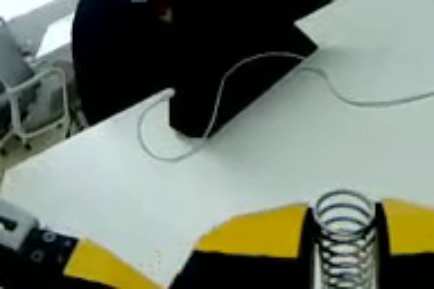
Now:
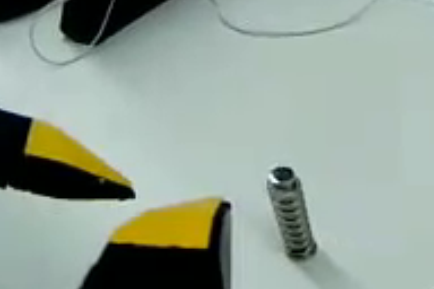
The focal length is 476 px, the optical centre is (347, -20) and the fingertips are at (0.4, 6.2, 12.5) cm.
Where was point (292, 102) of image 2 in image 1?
[421, 172]
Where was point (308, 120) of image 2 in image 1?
out of view
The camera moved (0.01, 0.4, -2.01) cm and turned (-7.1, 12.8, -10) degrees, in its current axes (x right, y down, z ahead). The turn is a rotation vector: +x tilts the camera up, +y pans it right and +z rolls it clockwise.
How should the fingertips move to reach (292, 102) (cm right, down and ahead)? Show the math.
Match in image 1: (421, 172)
Lens distortion: too large to triangulate
Depth ≈ 34.9 cm
Right of the camera ≈ -4.1 cm
Down from the camera ≈ 9.2 cm
Offset = (right, down, depth) - fingertips = (-4.1, 9.2, 34.9) - (0.4, 6.2, 12.5) = (-4.5, 3.0, 22.4) cm
Is that point where the fingertips would close? no
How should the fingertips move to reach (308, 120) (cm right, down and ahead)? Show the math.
Match in image 1: out of view, so can't triangulate
Depth ≈ 32.8 cm
Right of the camera ≈ -2.8 cm
Down from the camera ≈ 10.0 cm
Offset = (right, down, depth) - fingertips = (-2.8, 10.0, 32.8) - (0.4, 6.2, 12.5) = (-3.2, 3.8, 20.3) cm
Is that point where the fingertips would close? no
